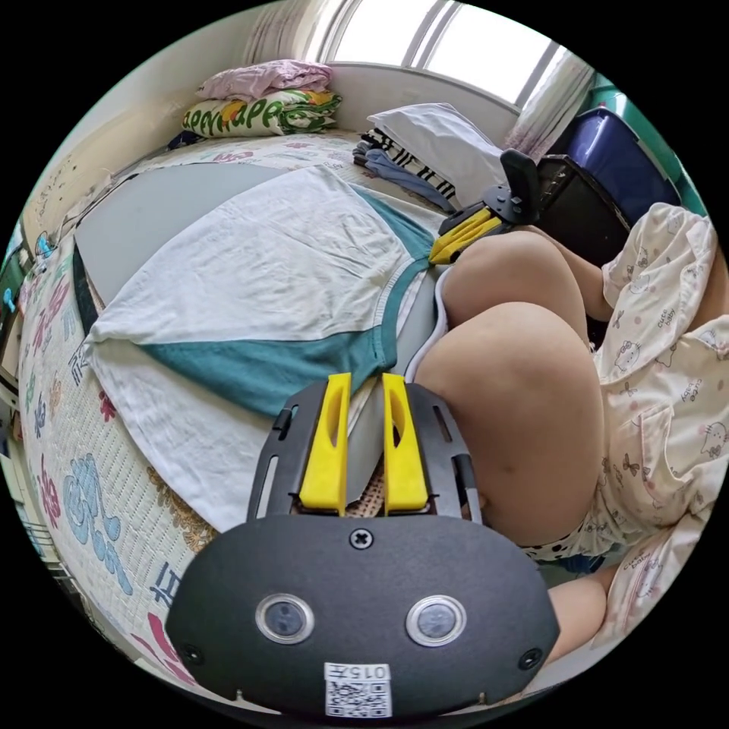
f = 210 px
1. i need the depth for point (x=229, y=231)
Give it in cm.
About 31.3 centimetres.
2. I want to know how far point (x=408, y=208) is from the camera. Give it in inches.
About 19.7 inches.
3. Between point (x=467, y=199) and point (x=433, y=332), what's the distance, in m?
About 0.630 metres.
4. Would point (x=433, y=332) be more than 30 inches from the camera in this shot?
No.
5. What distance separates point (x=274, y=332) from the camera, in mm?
About 279 millimetres.
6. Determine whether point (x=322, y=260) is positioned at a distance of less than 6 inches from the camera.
No.
